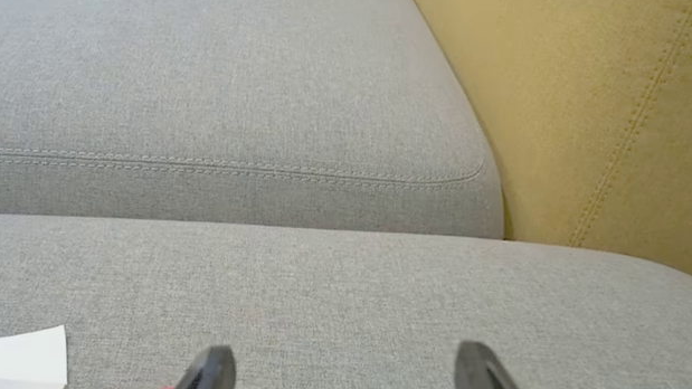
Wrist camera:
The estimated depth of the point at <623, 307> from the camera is 0.29 m.
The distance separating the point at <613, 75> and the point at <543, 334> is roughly 0.24 m.
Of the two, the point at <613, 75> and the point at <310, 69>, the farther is the point at <310, 69>.
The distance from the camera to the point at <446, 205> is 0.46 m.
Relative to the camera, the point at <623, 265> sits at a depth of 0.35 m.
